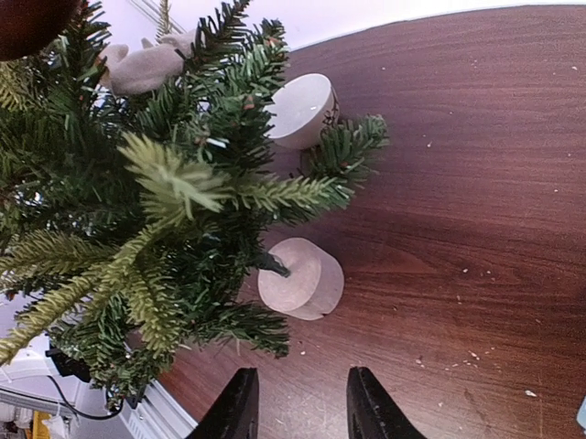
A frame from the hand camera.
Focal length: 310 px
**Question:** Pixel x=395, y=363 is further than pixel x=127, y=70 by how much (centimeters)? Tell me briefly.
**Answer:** Seen from the camera, pixel x=395, y=363 lies further off than pixel x=127, y=70 by about 11.0 centimetres.

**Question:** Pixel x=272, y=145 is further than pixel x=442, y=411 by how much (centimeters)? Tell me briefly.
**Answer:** Seen from the camera, pixel x=272, y=145 lies further off than pixel x=442, y=411 by about 29.5 centimetres.

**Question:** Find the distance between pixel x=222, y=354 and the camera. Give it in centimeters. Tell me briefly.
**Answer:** The estimated depth of pixel x=222, y=354 from the camera is 36.4 centimetres.

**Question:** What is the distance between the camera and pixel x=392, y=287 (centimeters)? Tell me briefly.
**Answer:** From where the picture was taken, pixel x=392, y=287 is about 28.2 centimetres away.

